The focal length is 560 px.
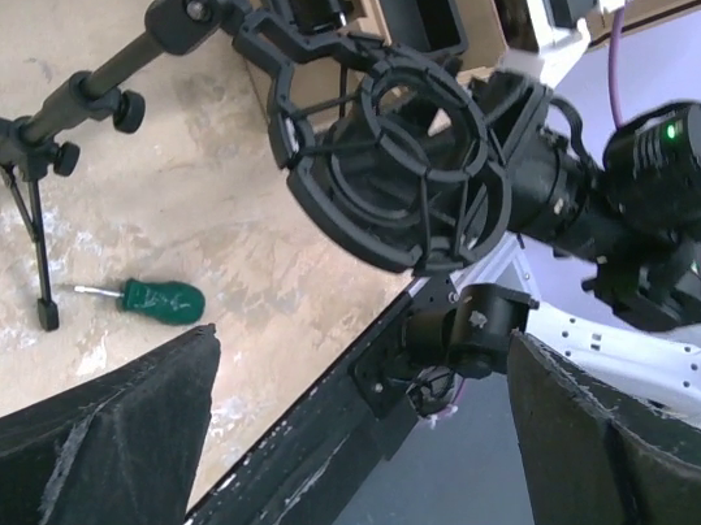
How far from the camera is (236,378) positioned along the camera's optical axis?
486 mm

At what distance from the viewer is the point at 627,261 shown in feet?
1.110

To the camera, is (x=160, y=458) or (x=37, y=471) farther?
(x=160, y=458)

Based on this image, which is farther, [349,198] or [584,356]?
[584,356]

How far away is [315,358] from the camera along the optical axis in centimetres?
54.9

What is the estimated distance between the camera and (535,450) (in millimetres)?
115

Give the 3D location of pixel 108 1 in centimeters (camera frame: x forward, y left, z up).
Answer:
(44.2, 18.8, 20.3)

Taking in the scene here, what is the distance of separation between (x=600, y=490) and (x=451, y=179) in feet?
0.400

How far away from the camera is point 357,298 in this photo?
1.952ft

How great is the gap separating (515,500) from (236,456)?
449 mm

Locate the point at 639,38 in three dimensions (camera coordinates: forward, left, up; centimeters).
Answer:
(59.8, -32.7, 25.4)

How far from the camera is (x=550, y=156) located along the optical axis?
0.305 meters

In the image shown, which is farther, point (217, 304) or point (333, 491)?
point (333, 491)

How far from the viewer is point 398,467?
59.9cm

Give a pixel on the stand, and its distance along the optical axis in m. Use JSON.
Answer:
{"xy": [94, 86], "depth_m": 0.259}

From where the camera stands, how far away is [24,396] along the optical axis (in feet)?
1.241

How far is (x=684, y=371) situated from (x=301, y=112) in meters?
0.455

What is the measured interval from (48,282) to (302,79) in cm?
24.5
